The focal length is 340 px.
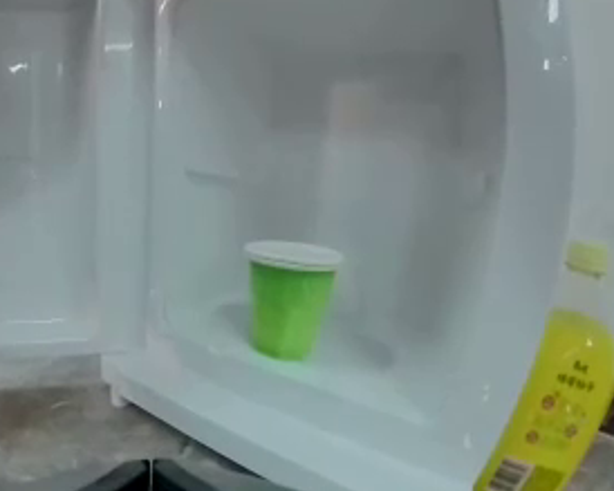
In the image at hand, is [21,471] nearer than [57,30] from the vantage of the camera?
Yes

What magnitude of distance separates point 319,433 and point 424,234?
20.9cm

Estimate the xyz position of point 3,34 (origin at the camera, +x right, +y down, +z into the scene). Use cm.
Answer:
(-23.2, -20.0, 19.4)

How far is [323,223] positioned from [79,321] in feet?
0.879

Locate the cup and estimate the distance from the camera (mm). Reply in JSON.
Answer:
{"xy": [292, 301], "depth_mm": 248}

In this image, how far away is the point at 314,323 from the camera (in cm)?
26.4

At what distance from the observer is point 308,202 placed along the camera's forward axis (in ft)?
1.262

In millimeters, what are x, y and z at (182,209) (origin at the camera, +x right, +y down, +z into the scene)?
(-107, -34, 290)

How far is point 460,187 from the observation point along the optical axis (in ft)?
1.086

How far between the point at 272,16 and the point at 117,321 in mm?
311

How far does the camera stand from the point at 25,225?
8.74 inches

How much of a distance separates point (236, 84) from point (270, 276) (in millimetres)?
205

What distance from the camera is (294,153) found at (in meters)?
0.386

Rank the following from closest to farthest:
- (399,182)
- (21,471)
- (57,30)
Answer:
1. (21,471)
2. (57,30)
3. (399,182)

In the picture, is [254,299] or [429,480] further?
[254,299]

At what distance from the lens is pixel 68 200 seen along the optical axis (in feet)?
0.790

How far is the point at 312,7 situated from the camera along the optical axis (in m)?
0.292

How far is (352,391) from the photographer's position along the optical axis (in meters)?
0.239

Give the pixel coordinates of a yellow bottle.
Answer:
[552,409]
